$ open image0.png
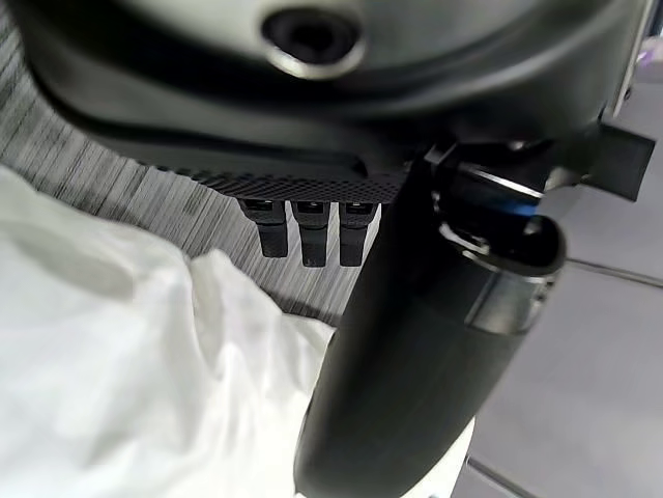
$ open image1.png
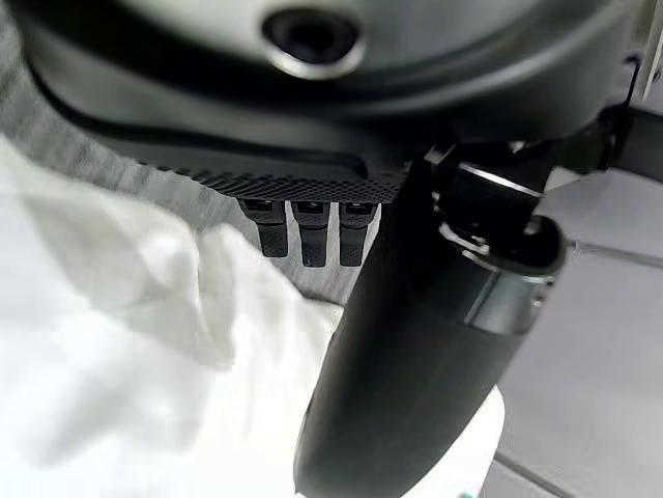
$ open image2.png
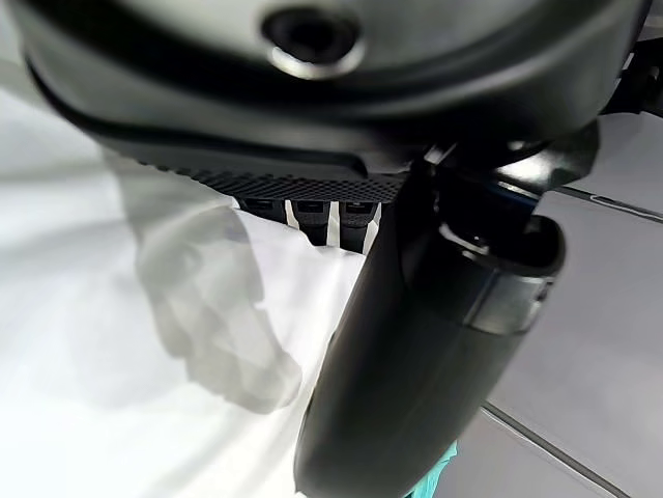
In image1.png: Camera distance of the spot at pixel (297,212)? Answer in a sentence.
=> Judging by eye, the spot at pixel (297,212) is 15 cm from the camera.
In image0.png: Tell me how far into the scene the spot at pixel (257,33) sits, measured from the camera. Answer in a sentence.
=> Judging by eye, the spot at pixel (257,33) is 5 cm from the camera.
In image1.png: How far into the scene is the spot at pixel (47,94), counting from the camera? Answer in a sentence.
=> The distance between the lens and the spot at pixel (47,94) is 6 cm.
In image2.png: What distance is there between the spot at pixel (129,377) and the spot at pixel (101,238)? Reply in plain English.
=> Straight-line distance, the spot at pixel (129,377) to the spot at pixel (101,238): 5 cm.
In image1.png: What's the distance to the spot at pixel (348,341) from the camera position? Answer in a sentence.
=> Relative to the camera, the spot at pixel (348,341) sits at a depth of 7 cm.
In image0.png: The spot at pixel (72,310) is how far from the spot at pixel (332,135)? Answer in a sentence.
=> distance from the spot at pixel (332,135) to the spot at pixel (72,310) is roughly 22 cm
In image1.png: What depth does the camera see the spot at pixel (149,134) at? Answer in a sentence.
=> The camera sees the spot at pixel (149,134) at a depth of 6 cm.
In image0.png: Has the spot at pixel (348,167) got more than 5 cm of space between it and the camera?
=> yes
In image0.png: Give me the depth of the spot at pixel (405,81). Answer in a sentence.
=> Looking through the camera, the spot at pixel (405,81) is about 5 cm away.
